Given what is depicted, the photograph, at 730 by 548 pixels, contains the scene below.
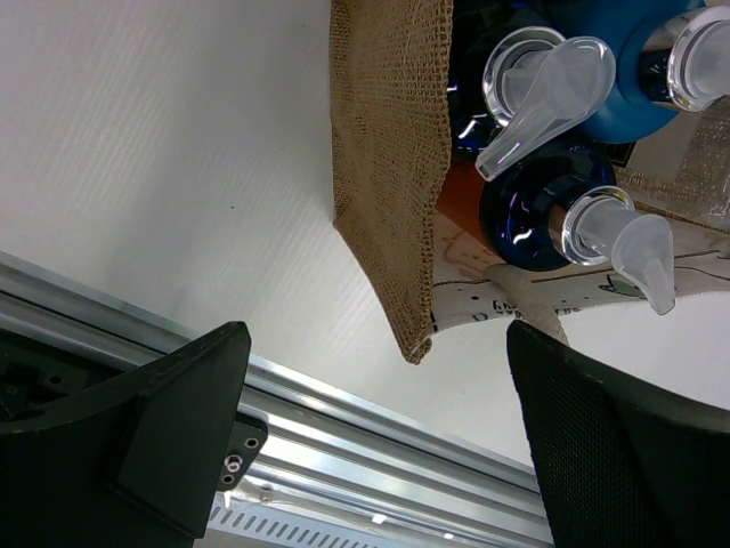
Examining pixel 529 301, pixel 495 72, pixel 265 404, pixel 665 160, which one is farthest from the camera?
pixel 265 404

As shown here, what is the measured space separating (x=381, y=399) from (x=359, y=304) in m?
0.092

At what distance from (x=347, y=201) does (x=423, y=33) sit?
0.154 m

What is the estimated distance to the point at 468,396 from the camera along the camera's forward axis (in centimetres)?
38.4

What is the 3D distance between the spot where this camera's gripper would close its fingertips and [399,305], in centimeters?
2.6

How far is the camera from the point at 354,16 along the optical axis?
0.711 feet

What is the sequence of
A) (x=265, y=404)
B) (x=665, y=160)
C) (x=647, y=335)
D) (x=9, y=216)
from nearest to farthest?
(x=665, y=160) → (x=9, y=216) → (x=265, y=404) → (x=647, y=335)

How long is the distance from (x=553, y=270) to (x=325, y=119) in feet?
0.532

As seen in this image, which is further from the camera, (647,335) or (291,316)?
(647,335)

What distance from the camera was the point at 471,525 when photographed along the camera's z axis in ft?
1.503

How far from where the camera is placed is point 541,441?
0.387ft

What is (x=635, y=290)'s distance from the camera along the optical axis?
180 mm

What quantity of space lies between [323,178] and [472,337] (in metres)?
0.176

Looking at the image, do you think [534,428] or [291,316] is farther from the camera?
[291,316]

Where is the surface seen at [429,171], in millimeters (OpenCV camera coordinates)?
(18, -31, 134)

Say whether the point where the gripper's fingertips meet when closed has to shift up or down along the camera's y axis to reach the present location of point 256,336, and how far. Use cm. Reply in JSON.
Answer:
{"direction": "down", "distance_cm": 2.4}

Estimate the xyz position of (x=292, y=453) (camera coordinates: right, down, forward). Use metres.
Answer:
(-0.065, 0.148, 0.367)

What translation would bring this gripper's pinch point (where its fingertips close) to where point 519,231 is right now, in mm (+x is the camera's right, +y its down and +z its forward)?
(54, -35, 16)

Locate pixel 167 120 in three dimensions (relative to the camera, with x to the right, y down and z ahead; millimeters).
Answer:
(-115, -87, 249)

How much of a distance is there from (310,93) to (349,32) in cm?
4.5

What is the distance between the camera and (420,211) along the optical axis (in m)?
0.139

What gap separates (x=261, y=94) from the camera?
0.833 feet

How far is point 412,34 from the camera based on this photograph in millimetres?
131

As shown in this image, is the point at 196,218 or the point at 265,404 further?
the point at 265,404

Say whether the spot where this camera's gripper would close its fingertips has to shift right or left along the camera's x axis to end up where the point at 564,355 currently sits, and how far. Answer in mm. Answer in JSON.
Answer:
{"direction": "right", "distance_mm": 47}

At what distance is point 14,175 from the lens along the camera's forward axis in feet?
0.800
